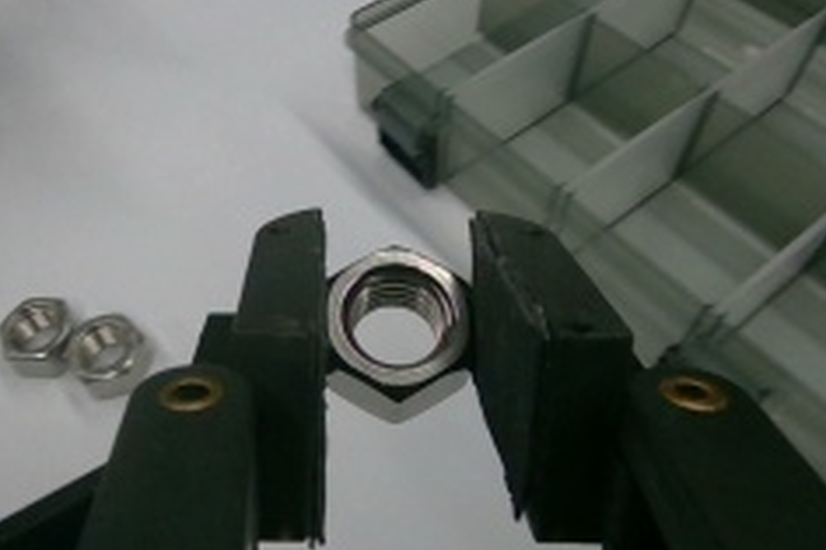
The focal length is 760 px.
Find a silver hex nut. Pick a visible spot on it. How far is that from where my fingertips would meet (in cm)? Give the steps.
Where the fingertips would meet: at (395, 271), depth ≈ 11.2 cm
Silver hex nut: at (33, 327), depth ≈ 22.7 cm
Forward = object depth − fingertip depth = 22.7 − 11.2 = 11.5 cm
Right of the fingertips ≈ -9.9 cm
Down from the fingertips ≈ 2.4 cm
Straight-line distance = √(forward² + right² + down²) = √(11.5² + (-9.9)² + 2.4²) = 15.4 cm
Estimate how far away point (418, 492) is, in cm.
20.2
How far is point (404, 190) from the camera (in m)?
0.264
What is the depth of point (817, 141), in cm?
26.4
